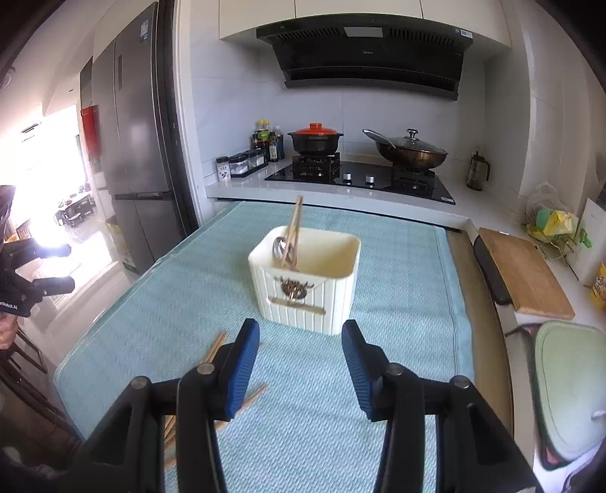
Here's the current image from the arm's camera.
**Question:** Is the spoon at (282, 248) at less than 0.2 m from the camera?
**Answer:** No.

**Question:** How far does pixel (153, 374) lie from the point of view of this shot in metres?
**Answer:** Around 0.311 m.

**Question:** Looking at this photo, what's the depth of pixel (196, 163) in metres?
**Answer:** I'd say 0.834 m.

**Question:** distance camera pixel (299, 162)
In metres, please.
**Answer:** Close to 0.982 m.

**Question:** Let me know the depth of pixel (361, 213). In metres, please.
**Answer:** It's about 0.733 m away.

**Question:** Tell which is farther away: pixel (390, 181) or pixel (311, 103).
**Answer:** The farther one is pixel (311, 103).

